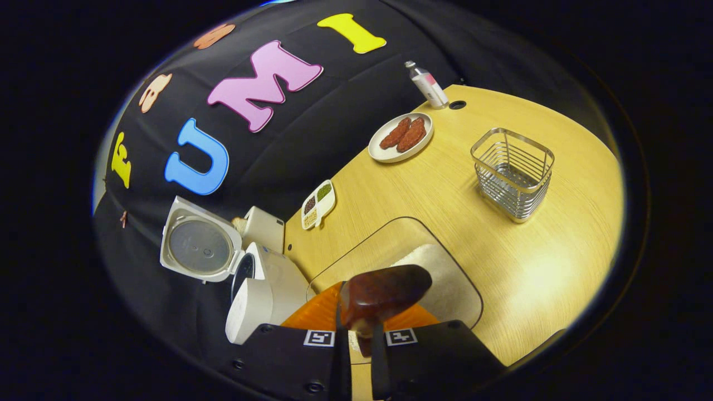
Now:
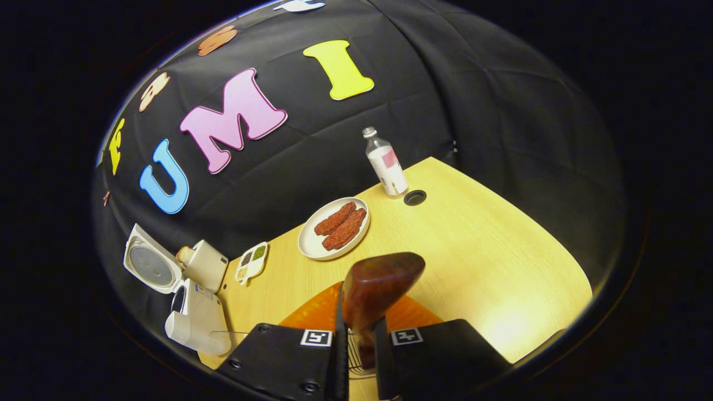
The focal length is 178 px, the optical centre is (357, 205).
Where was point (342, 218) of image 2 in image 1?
[404, 129]
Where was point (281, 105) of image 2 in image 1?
[314, 61]
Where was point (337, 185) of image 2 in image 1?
[382, 116]
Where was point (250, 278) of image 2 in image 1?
[324, 217]
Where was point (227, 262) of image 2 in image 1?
[283, 223]
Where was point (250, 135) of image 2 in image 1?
[291, 88]
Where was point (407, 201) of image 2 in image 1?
[453, 108]
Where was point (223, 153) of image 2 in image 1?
[264, 110]
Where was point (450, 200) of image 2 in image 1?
[484, 104]
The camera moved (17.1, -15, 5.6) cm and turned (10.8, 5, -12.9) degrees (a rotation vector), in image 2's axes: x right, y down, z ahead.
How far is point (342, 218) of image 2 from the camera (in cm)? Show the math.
In image 1: (404, 129)
Lens distortion: too large to triangulate
Depth ≈ 43.2 cm
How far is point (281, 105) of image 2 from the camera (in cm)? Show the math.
In image 1: (314, 61)
Lens distortion: too large to triangulate
Depth ≈ 44.4 cm
